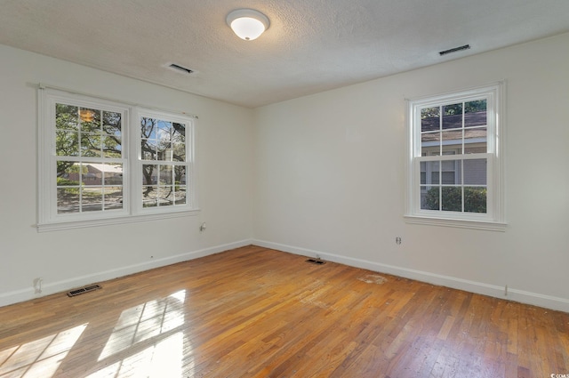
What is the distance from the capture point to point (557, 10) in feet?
7.57

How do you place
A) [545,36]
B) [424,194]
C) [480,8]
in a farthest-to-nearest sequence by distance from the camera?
[424,194]
[545,36]
[480,8]

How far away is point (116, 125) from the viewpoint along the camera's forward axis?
3770 mm

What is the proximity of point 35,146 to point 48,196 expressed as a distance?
1.91 feet

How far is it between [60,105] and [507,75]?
5.21 meters

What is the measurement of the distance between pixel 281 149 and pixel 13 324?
4.13 metres

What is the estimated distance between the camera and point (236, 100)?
16.2 ft

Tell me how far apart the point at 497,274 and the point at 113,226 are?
15.7 ft

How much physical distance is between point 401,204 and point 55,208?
14.4 feet

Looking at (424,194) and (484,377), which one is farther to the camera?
(424,194)

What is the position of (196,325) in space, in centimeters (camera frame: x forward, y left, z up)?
(247, 81, -124)

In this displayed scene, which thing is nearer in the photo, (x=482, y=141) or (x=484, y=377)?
(x=484, y=377)

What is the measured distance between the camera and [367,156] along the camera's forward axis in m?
4.03

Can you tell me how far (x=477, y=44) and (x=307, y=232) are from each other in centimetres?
342

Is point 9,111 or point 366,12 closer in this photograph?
point 366,12

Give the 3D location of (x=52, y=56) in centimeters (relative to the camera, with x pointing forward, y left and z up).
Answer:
(314, 270, 154)

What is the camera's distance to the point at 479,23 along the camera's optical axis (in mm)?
2502

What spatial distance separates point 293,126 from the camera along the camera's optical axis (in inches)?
194

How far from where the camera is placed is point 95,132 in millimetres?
3578

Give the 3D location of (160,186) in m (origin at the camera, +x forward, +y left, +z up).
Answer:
(4.27, 1.96, 0.04)

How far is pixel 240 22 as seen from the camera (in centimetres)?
237

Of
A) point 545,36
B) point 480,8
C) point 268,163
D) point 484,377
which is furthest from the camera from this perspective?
point 268,163

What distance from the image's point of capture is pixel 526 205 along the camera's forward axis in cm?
291
